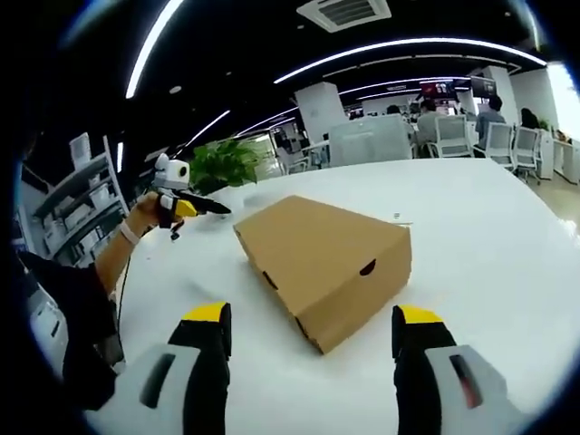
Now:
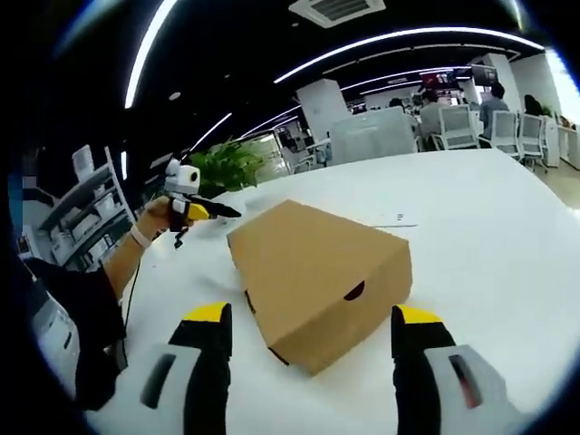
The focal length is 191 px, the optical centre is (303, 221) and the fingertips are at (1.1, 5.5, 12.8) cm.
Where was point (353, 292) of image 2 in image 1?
[366, 268]
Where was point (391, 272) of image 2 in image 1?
[395, 255]
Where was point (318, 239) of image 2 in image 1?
[328, 228]
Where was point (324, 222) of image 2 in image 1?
[330, 214]
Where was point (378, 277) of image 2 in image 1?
[385, 259]
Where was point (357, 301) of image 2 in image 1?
[369, 277]
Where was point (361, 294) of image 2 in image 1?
[372, 271]
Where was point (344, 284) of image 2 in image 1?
[357, 262]
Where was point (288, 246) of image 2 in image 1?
[300, 234]
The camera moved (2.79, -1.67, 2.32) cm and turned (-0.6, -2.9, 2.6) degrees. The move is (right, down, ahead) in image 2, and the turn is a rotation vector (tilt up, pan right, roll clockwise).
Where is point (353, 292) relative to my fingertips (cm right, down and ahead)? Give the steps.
Same point in image 1: (366, 268)
Lens distortion: small
Without the rotation = (366, 268) rotated by (0.6, 2.9, -2.6) degrees = (379, 264)
Parallax in y = 264 - 292 = -28 px
Pixels from centre = 264 - 221 = 43 px
Depth = (focal length * move down - pixels from centre * move ahead) / parallax = (191 * (-1.67) - 43 * 2.32) / (-28) = (-318.97 - 99.76) / (-28) = -418.73 / (-28) = 15.0 cm
Right of the camera ≈ 4.2 cm
Down from the camera ≈ 6.0 cm
Offset = (right, down, depth) - fingertips = (4.2, 6.0, 15.0) - (1.1, 5.5, 12.8) = (3.1, 0.5, 2.2) cm
Between the fingers? no
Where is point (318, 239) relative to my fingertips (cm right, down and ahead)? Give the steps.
Same point in image 1: (328, 228)
Lens distortion: small
Without the rotation = (328, 228) rotated by (0.6, 2.9, -2.6) degrees = (338, 225)
Parallax in x = 338 - 318 = 20 px
Pixels from centre = 338 - 303 = 35 px
Depth = (focal length * move right - pixels from centre * move ahead) / parallax = (191 * 2.79 - 35 * 2.32) / 20 = (532.89 - 81.2) / 20 = 451.69 / 20 = 22.6 cm
Right of the camera = (x - centre x) * depth / focal length = (318 - 303) * 22.6 / 191 = 1.8 cm
Down from the camera = (y - centre y) * depth / focal length = (239 - 221) * 22.6 / 191 = 2.1 cm
Offset = (right, down, depth) - fingertips = (1.8, 2.1, 22.6) - (1.1, 5.5, 12.8) = (0.7, -3.4, 9.8) cm
Between the fingers? no
